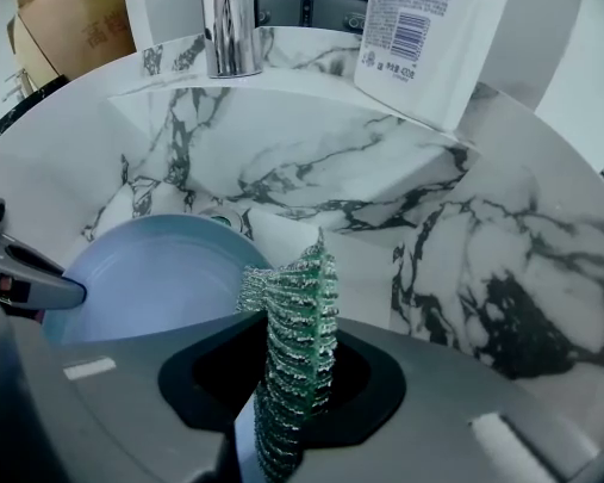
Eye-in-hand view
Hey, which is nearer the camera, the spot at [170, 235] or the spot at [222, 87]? The spot at [222, 87]
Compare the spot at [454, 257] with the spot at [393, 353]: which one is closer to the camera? The spot at [393, 353]
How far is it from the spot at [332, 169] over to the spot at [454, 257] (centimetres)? About 10.3 cm
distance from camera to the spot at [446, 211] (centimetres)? About 11.5 cm
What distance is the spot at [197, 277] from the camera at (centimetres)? About 14.5 cm
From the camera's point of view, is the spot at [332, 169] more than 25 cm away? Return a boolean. False
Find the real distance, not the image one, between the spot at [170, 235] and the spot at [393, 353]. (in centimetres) About 18.7 cm
